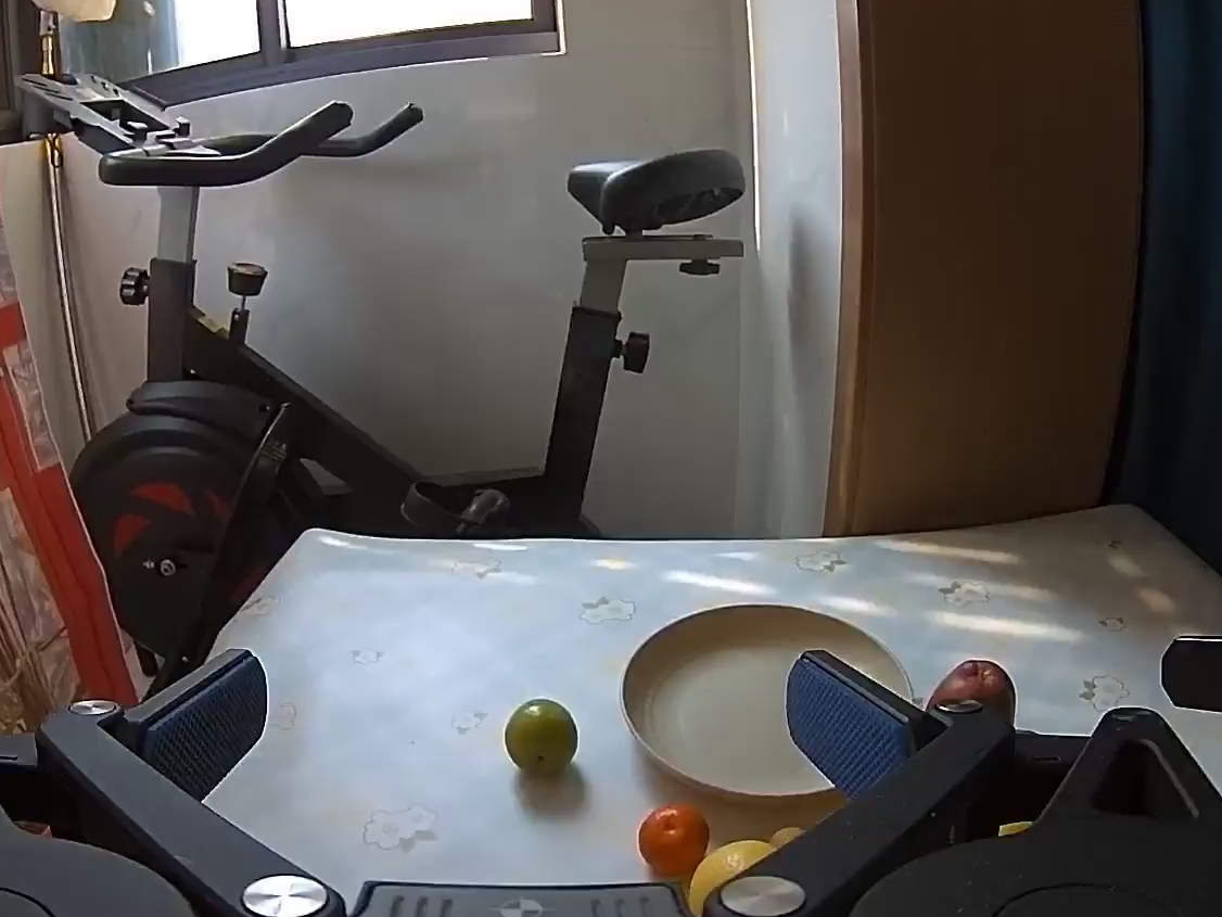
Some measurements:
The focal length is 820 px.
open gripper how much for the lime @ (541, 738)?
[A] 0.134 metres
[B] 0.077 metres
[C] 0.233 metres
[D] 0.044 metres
D
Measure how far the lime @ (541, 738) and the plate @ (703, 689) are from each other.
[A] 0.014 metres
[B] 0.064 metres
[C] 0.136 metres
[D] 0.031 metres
C
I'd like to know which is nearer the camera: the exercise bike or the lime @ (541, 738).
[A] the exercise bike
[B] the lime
B
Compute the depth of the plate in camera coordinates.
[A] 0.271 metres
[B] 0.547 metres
B
